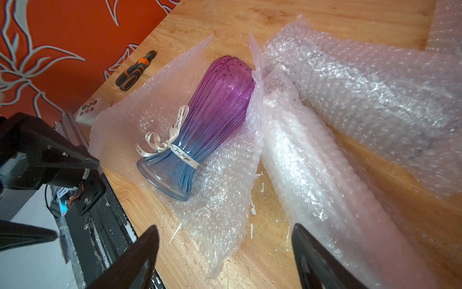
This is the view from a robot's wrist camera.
- For the next grasp on the bubble wrap at (384, 92), shift left or shift right?
- For the bubble wrap at (384, 92), it's right.
- What's the forward offset of the bubble wrap at (384, 92) from the fingertips along the tool axis? A rough figure will do.
- I'd say 111 millimetres.
- Homework: in the wrist camera image, how far above or below the gripper axis is the bubble wrap at (384, 92)? A rough figure will do.
- Around 55 millimetres up, I think.
